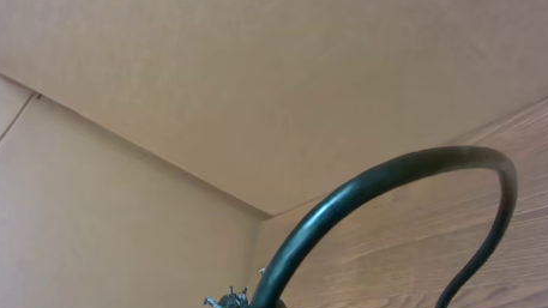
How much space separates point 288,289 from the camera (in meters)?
0.848

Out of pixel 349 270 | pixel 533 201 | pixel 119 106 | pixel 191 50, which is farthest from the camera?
pixel 119 106

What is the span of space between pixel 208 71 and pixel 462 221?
45.2 cm

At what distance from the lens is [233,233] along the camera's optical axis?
1.028 metres

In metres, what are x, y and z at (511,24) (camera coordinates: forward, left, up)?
(0.474, -0.281, 0.153)

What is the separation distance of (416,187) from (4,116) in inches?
32.61

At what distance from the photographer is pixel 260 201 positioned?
0.980 metres

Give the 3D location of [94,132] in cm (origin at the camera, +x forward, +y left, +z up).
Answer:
(89.4, 41.9, 5.0)

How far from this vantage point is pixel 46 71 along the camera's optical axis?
72.0 cm

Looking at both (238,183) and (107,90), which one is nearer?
(107,90)

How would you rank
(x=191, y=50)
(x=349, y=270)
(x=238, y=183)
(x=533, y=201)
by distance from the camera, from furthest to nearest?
(x=238, y=183) > (x=349, y=270) > (x=191, y=50) > (x=533, y=201)

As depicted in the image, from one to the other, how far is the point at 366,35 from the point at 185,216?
63.8 centimetres

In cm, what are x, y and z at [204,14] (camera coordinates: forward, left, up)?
(54.7, 9.7, 19.3)

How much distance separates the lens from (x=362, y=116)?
0.651 meters

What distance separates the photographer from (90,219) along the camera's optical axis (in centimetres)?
82.1

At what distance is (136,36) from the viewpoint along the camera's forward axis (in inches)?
23.77

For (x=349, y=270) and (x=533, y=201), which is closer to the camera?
(x=533, y=201)

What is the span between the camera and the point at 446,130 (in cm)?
64.0

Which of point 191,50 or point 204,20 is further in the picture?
point 191,50

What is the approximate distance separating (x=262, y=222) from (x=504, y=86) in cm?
70.4

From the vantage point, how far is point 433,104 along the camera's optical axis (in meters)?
0.602

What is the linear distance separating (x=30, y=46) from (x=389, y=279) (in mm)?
731

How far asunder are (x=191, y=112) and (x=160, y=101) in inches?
2.38
